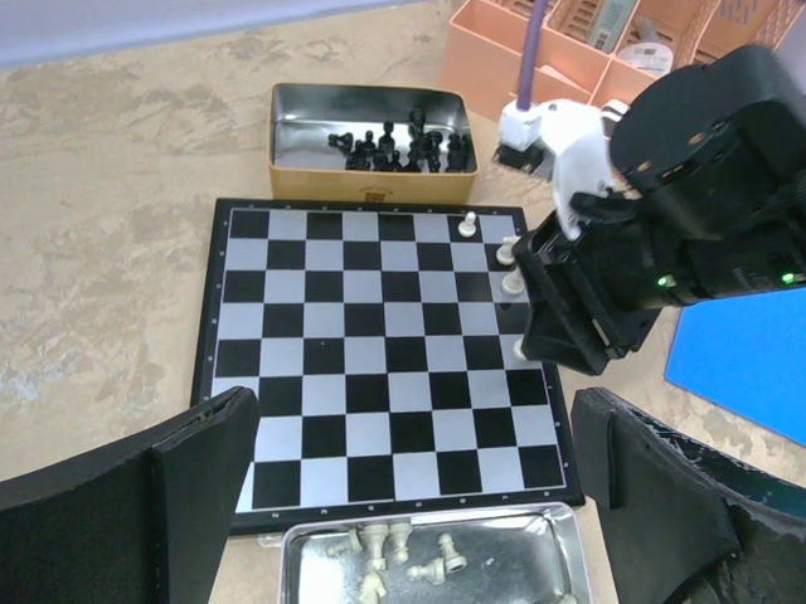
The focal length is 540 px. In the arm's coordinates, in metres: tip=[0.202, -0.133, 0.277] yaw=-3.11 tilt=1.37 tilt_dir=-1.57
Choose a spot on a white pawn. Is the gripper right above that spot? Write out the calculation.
White pawn: pixel (455, 560)
Spot straight below the gripper: (372, 535)
Error right in the image ≈ 0.057 m
Error up in the image ≈ -0.014 m
Image right, in the arm's axes = (cos(yaw), sin(yaw)) = (cos(-3.11), sin(-3.11)) = (-1.000, -0.032)
Image up, in the arm's axes = (-sin(yaw), cos(yaw)) = (0.032, -1.000)
Move = error right · image right + error up · image up = 0.057 · (-1.000, -0.032) + (-0.014) · (0.032, -1.000) = (-0.057, 0.012) m
Goal = tip + move = (0.202, -0.133) + (-0.057, 0.012) = (0.145, -0.121) m
Distance to move = √((-0.057)² + 0.012²) = 0.058 m
Lined up (within 0.02 m)? 0.058 ≥ 0.02, so no
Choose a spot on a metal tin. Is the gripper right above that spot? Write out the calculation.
Metal tin: pixel (518, 541)
Spot straight below the gripper: (372, 535)
Error right in the image ≈ 0.104 m
Error up in the image ≈ 0.000 m
Image right, in the arm's axes = (cos(yaw), sin(yaw)) = (cos(-3.11), sin(-3.11)) = (-1.000, -0.032)
Image up, in the arm's axes = (-sin(yaw), cos(yaw)) = (0.032, -1.000)
Move = error right · image right + error up · image up = 0.104 · (-1.000, -0.032) + 0.000 · (0.032, -1.000) = (-0.104, -0.003) m
Goal = tip + move = (0.202, -0.133) + (-0.104, -0.003) = (0.098, -0.136) m
Distance to move = √((-0.104)² + (-0.003)²) = 0.104 m
Lined up (within 0.02 m)? 0.104 ≥ 0.02, so no
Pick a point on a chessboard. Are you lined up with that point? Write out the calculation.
Chessboard: pixel (362, 320)
Spot straight below the gripper: (372, 535)
Error right in the image ≈ -0.020 m
Error up in the image ≈ 0.162 m
Image right, in the arm's axes = (cos(yaw), sin(yaw)) = (cos(-3.11), sin(-3.11)) = (-1.000, -0.032)
Image up, in the arm's axes = (-sin(yaw), cos(yaw)) = (0.032, -1.000)
Move = error right · image right + error up · image up = -0.020 · (-1.000, -0.032) + 0.162 · (0.032, -1.000) = (0.025, -0.161) m
Goal = tip + move = (0.202, -0.133) + (0.025, -0.161) = (0.227, -0.294) m
Distance to move = √(0.025² + (-0.161)²) = 0.163 m
Lined up (within 0.02 m)? 0.163 ≥ 0.02, so no
